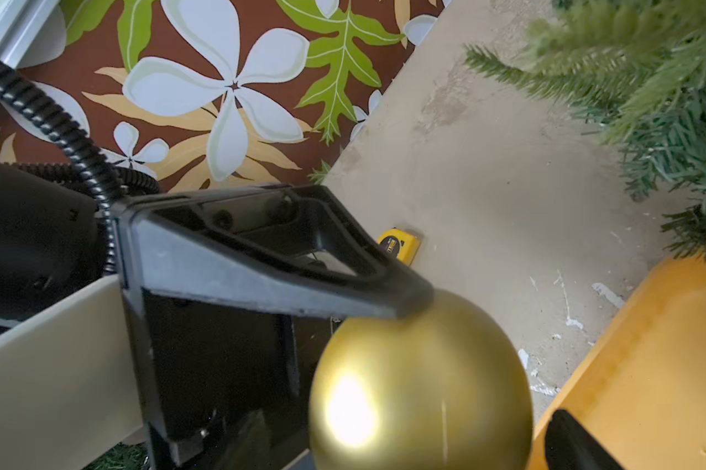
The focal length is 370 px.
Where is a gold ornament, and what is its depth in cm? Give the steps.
Position in the image: (419, 392)
Opposite edges: (314, 460), (529, 391)
Apparent size = sqrt((529 - 314)^2 + (460 - 391)^2) = 226 px
True size: about 5.5 cm
Distance from the camera = focal length * true size / apparent size = 370 * 5.5 / 226 = 9.0 cm
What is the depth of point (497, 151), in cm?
47.7
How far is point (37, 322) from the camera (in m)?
0.096
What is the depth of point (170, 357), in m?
0.113
